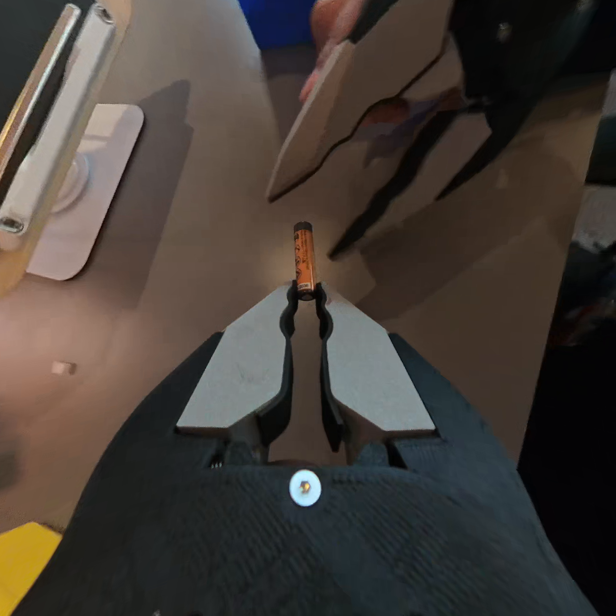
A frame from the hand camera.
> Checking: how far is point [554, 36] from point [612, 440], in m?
0.291
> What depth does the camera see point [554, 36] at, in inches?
4.5
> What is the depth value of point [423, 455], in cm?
5.9
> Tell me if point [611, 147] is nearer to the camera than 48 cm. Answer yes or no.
Yes.
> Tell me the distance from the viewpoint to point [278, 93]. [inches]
10.9
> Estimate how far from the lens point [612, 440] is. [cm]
21.6
